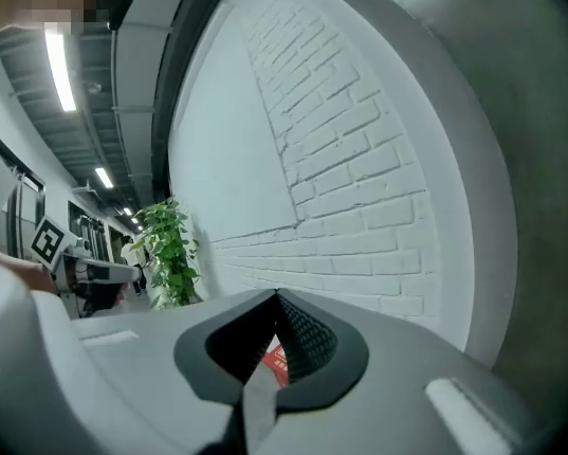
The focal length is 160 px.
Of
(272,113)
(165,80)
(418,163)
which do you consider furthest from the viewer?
(165,80)

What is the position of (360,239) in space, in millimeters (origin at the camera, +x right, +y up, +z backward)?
(202, -35, -407)

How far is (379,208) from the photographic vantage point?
13.96 inches

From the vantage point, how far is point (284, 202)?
0.573 metres

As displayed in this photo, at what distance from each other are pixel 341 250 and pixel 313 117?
1.312 ft

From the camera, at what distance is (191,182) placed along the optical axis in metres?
1.429

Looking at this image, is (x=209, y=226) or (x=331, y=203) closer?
(x=331, y=203)

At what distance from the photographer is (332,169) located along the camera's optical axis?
41.7 centimetres

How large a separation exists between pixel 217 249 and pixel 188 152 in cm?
106.6

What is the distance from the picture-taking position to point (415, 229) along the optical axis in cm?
30.4

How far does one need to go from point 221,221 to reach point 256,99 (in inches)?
29.86

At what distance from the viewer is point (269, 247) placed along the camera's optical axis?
0.703 m

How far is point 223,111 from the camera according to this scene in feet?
2.454

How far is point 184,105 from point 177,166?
941mm

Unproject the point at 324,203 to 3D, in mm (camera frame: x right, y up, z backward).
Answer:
(119, 69, -461)

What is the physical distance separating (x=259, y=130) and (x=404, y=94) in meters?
0.516

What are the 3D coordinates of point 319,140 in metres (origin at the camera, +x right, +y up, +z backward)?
(0.106, 0.249, -0.415)

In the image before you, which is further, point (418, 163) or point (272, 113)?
point (272, 113)

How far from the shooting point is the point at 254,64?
1.627 feet

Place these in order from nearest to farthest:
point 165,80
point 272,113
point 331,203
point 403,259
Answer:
point 403,259 < point 331,203 < point 272,113 < point 165,80

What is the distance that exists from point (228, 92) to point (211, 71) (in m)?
0.467

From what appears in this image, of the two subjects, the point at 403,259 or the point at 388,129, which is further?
the point at 403,259

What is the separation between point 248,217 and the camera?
0.772 m
